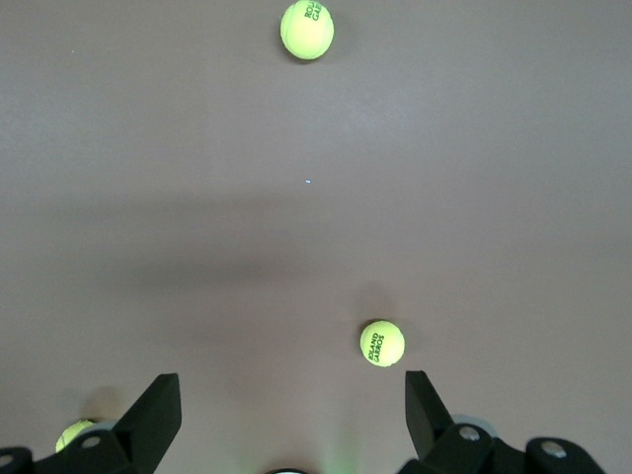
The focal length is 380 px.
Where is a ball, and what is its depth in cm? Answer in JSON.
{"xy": [306, 22], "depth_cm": 46.4}
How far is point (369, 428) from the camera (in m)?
0.676
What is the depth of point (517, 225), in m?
0.596
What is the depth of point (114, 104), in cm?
53.3
